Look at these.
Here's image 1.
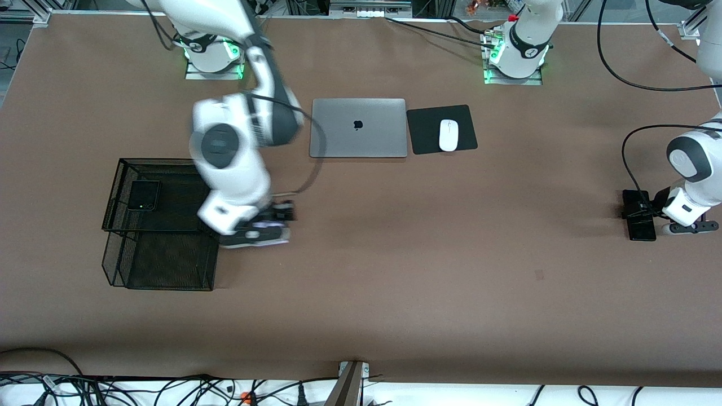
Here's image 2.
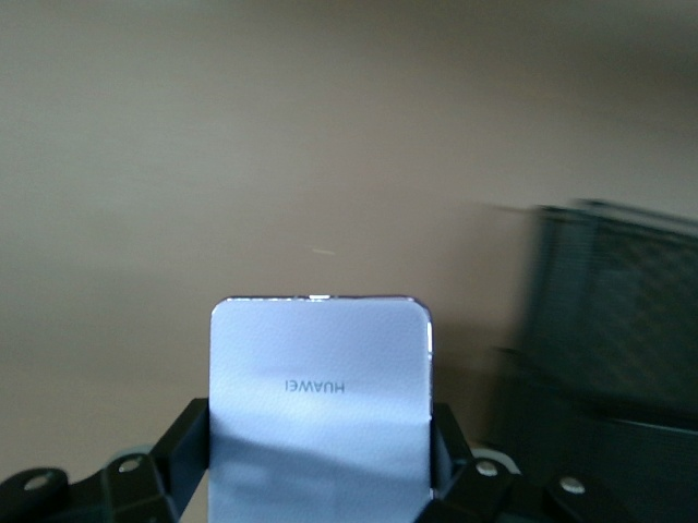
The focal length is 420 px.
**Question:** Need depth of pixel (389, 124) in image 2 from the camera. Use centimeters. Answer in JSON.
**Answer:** {"estimate_cm": 37.1}

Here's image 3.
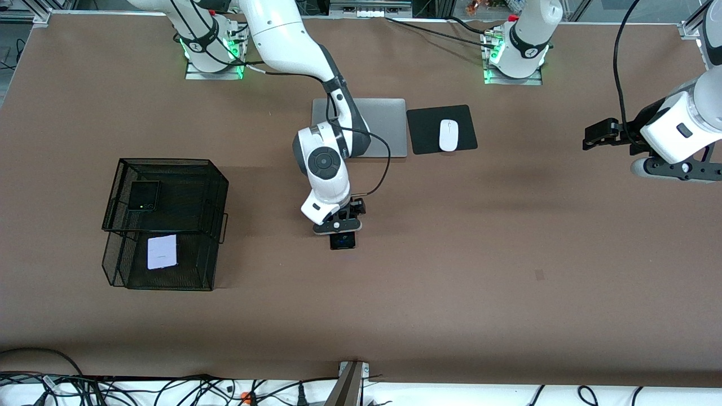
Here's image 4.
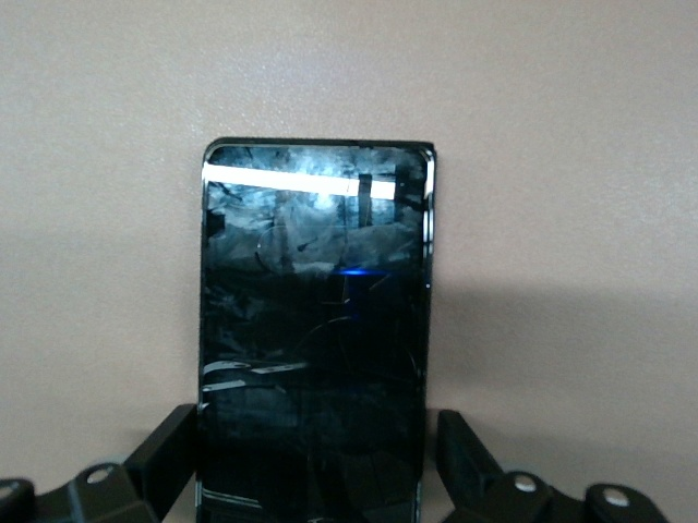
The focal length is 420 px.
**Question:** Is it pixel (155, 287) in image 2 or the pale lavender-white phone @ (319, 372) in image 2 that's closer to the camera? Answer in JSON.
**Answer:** {"estimate": "pale lavender-white phone @ (319, 372) in image 2"}

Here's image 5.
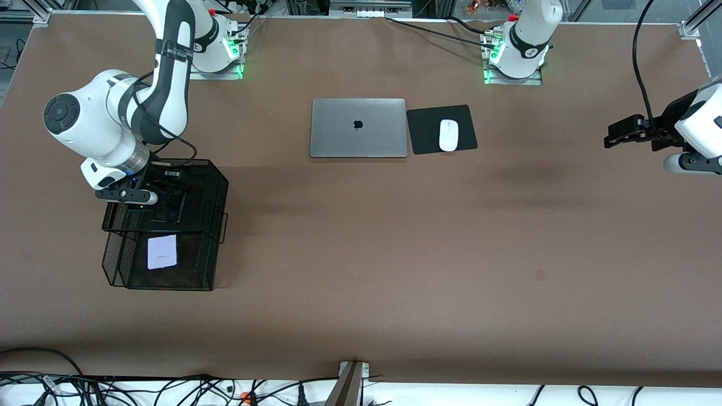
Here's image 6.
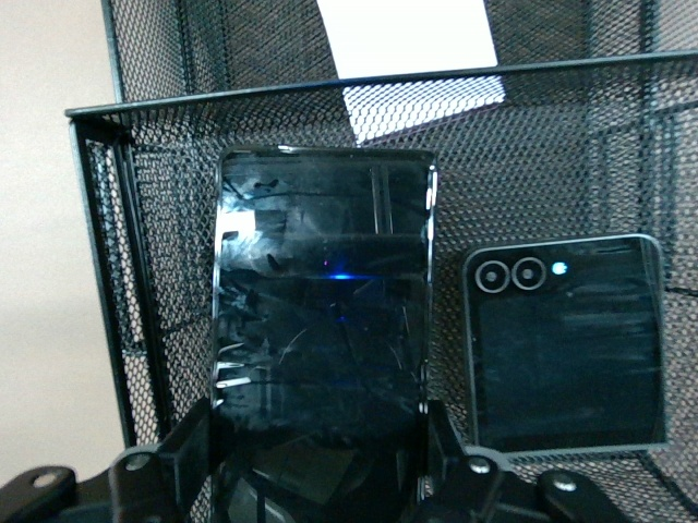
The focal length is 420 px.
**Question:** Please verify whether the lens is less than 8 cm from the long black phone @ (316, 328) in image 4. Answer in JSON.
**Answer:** {"estimate": false}

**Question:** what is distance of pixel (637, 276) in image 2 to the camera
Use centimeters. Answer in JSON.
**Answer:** {"estimate_cm": 39.0}

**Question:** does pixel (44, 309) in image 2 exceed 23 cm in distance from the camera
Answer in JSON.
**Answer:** {"estimate": true}

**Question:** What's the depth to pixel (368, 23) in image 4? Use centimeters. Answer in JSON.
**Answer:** {"estimate_cm": 13.7}

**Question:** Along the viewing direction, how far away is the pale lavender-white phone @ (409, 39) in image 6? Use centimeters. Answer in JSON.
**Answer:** {"estimate_cm": 19.9}

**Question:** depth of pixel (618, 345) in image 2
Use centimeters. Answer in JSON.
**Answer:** {"estimate_cm": 39.4}

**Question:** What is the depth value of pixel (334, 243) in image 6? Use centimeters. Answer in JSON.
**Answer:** {"estimate_cm": 13.1}

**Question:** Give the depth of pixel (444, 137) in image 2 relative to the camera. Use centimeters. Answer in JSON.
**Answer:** {"estimate_cm": 37.5}

